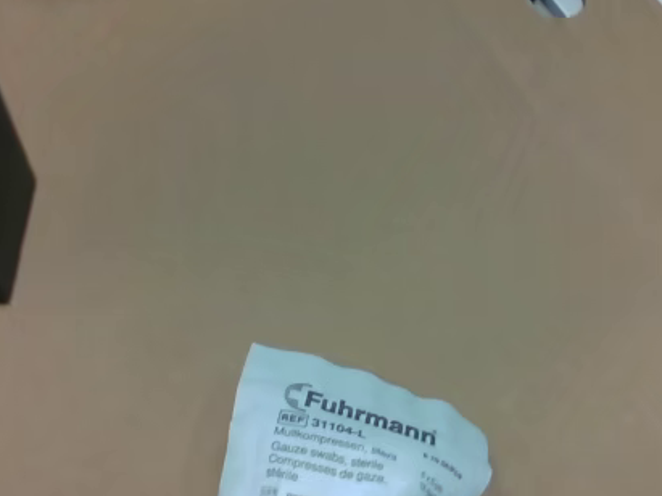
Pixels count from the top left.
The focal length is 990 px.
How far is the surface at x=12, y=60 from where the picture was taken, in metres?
0.333 m

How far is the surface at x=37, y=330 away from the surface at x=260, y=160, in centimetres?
9.1 cm

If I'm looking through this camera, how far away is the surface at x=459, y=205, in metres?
0.330 m

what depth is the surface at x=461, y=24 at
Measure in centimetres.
37.2 cm

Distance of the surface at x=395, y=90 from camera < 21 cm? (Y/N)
N

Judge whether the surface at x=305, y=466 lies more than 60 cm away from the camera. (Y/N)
N

